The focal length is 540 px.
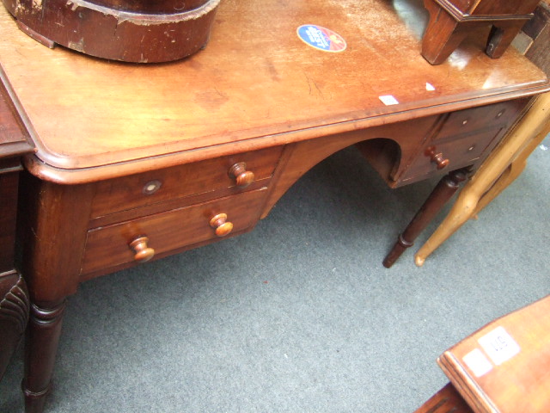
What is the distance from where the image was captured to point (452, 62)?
1235 millimetres

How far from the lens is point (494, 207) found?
2223 mm

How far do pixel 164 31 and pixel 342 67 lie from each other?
1.29 ft

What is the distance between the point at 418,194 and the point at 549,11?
872 millimetres

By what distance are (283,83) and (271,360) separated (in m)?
0.79

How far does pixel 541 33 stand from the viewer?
1.46m

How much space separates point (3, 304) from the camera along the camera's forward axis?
82 cm

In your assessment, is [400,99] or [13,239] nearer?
[13,239]

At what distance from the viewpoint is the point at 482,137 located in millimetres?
1393

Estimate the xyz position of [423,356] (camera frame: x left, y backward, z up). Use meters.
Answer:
(-0.44, -1.60, -0.45)

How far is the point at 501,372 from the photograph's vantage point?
702 millimetres

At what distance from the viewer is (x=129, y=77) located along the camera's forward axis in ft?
2.73

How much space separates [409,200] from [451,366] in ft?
4.76

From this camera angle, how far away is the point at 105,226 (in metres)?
0.83

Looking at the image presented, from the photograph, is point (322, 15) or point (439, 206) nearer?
point (322, 15)

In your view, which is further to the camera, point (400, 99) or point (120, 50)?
point (400, 99)

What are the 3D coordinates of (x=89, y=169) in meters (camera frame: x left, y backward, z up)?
(0.24, -0.68, 0.05)

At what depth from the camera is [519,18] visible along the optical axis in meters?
1.23

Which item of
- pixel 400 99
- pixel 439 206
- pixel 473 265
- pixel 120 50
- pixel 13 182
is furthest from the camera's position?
pixel 473 265

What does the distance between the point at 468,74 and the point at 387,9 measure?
26cm

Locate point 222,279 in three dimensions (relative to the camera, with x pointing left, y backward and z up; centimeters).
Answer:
(15, -157, -21)

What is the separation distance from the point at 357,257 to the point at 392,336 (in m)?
0.29

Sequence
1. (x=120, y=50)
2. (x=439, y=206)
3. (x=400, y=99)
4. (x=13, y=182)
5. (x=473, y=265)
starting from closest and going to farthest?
(x=13, y=182) → (x=120, y=50) → (x=400, y=99) → (x=439, y=206) → (x=473, y=265)
